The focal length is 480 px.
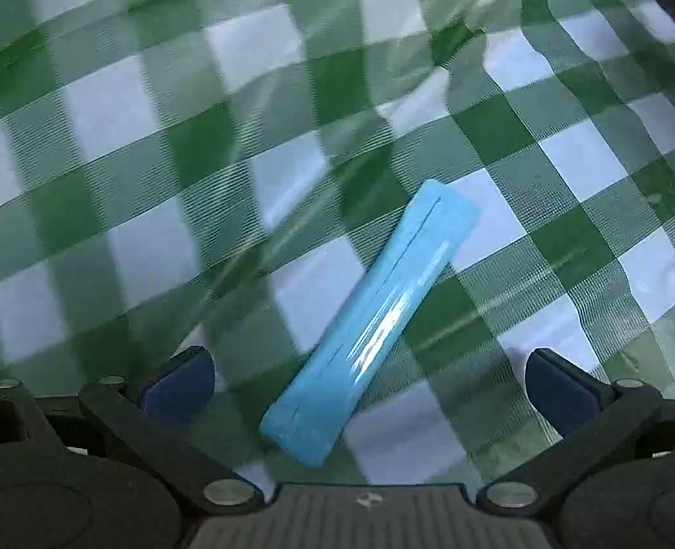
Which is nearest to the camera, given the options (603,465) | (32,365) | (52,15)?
(603,465)

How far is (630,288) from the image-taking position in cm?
15.8

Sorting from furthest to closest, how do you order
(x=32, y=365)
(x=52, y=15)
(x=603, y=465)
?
(x=32, y=365)
(x=52, y=15)
(x=603, y=465)

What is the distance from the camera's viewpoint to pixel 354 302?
15.8cm

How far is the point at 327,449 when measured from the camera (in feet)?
0.474

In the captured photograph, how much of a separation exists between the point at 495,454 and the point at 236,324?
0.094m

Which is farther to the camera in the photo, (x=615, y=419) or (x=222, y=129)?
(x=222, y=129)

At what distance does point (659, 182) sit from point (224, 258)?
7.05 inches

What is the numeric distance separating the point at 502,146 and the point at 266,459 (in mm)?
143

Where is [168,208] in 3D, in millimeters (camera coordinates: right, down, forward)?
(-59, -22, 158)

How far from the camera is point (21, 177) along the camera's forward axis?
149 mm

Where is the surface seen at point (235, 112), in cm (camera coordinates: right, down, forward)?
(-3.7, -5.6, 16.1)

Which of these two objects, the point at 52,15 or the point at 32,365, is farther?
the point at 32,365

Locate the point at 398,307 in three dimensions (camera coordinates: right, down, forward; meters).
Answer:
(0.020, 0.011, 0.157)

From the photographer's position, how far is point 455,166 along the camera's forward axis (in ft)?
0.567

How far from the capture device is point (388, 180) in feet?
0.559

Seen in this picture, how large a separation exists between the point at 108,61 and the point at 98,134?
0.027 meters

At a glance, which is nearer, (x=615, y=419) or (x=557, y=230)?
(x=615, y=419)

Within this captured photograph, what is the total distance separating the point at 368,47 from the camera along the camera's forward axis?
167 mm

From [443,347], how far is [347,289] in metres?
0.037

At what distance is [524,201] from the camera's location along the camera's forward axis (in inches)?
6.64

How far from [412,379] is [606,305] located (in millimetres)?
77

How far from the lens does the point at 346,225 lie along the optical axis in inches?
6.52
